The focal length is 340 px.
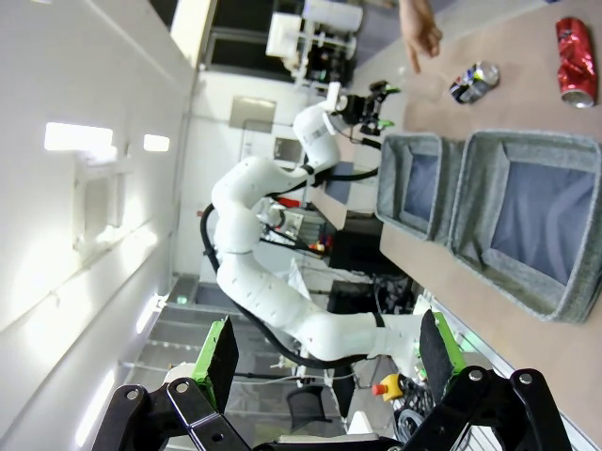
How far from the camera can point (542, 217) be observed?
1.402 feet

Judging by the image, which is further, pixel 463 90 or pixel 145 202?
pixel 145 202

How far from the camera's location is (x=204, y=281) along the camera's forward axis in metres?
5.903

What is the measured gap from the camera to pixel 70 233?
2.281 m

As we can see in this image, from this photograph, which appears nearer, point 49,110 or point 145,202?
point 49,110

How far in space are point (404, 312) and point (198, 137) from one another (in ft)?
14.337

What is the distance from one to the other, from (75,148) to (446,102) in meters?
2.599

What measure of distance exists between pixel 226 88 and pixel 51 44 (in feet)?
12.517

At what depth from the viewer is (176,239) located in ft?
18.956

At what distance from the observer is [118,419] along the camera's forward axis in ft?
0.275

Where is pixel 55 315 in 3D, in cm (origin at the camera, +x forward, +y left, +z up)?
(200.3, 176.6, -59.7)

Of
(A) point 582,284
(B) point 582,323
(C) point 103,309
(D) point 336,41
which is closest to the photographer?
(A) point 582,284

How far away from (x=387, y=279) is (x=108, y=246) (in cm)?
264.4

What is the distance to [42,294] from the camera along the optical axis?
1913mm

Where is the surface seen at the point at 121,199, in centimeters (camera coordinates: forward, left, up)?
(322.1, 182.7, 33.7)

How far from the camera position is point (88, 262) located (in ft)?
8.659

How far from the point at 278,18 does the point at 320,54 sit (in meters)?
0.854

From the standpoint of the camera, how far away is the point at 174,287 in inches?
219.22

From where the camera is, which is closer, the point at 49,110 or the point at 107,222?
the point at 49,110

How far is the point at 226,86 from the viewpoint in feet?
17.189

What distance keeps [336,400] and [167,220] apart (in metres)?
3.686

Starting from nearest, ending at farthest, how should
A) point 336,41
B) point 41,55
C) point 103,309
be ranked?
point 41,55
point 103,309
point 336,41

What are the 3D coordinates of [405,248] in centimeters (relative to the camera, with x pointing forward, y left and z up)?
(88.5, -27.8, -4.2)
